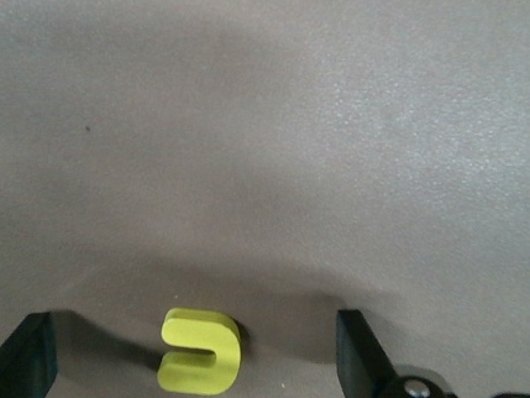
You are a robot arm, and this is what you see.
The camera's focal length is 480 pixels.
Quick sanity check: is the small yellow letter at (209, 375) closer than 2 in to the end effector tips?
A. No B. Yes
B. Yes
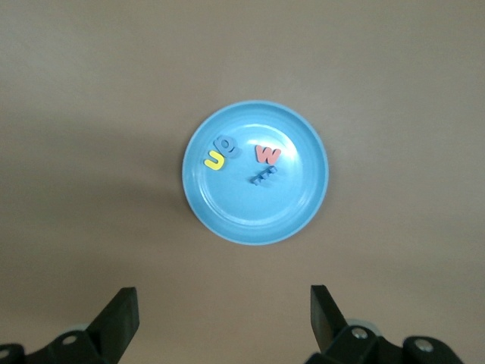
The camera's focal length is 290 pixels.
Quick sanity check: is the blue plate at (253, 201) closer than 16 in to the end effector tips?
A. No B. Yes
B. Yes
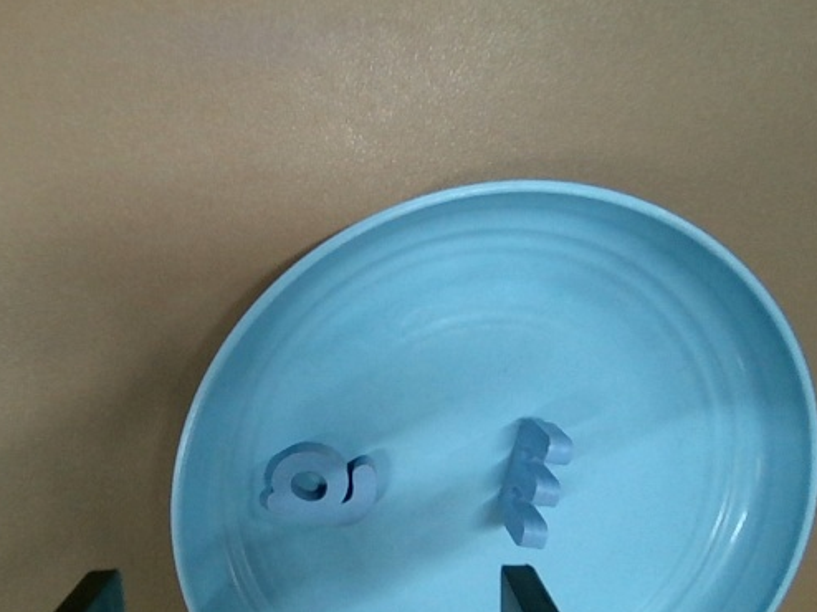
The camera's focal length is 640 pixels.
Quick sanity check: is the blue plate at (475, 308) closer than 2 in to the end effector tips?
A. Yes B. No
B. No
